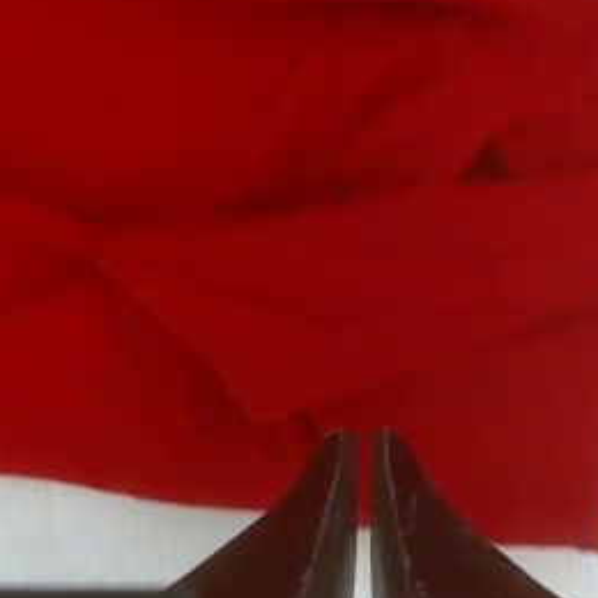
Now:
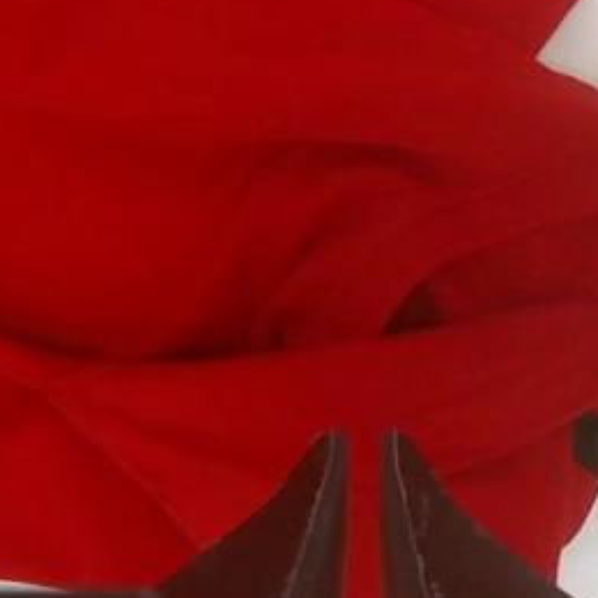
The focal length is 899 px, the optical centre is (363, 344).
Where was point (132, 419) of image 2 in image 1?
[189, 278]
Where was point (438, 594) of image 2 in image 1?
on the gripper
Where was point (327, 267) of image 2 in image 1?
[393, 129]
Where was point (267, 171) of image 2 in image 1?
[329, 35]
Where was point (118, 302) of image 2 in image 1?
[165, 170]
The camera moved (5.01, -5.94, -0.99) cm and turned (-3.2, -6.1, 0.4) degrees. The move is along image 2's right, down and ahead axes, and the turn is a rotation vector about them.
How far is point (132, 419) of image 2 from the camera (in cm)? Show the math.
Match in image 1: (189, 278)
Lens distortion: small
With the camera's turn undone = (189, 278) rotated by (3.2, 6.1, -0.4) degrees = (285, 229)
Shift in y = 229 - 419 = -190 px
Pixels from centre = 229 - 344 = -115 px
Depth = (focal length × move down - pixels from centre × move ahead) / shift = (899 × (-5.94) - (-115) × (-0.99)) / (-190) = (-5340.06 - 113.85) / (-190) = -5453.91 / (-190) = 28.7 cm
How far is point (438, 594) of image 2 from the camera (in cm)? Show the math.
Match in image 1: it moves with the camera, so can't triangulate
Estimated depth ≈ 8.3 cm
